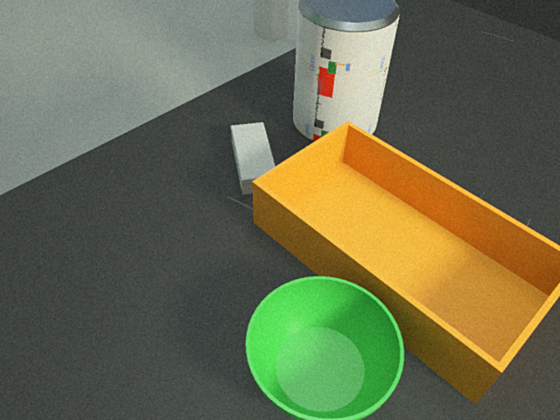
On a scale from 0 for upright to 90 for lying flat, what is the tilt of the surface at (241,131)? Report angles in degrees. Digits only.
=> 90
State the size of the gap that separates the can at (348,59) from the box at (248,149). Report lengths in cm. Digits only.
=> 3.0
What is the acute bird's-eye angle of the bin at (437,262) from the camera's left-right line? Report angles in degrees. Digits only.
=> 46
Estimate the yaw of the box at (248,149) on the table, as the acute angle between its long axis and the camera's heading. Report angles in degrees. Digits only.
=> 12
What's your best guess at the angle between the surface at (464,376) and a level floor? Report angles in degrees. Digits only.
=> 90
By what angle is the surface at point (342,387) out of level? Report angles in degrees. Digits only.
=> 0
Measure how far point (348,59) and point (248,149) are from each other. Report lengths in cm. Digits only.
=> 10.1
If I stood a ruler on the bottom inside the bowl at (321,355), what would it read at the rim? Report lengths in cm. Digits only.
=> 3.0
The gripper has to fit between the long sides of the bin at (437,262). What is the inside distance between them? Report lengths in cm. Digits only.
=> 9.0
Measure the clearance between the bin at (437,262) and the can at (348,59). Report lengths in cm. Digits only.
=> 1.4
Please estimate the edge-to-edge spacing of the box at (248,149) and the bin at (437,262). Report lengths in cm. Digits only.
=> 1.1
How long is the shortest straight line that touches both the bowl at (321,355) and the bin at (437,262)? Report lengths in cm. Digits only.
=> 0.8
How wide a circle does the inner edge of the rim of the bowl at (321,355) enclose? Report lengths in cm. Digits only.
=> 7.8
